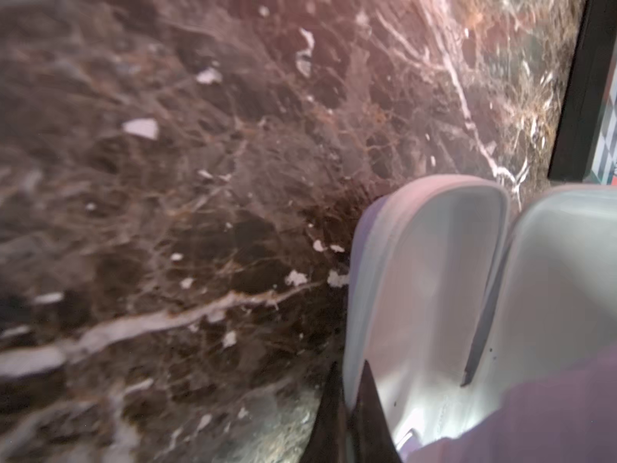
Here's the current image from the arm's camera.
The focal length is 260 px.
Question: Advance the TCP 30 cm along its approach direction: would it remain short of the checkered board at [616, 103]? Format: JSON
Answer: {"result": false}

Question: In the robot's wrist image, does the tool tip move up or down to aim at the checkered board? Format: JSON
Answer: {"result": "up"}

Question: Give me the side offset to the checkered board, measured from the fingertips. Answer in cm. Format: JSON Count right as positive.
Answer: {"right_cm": 27.9}

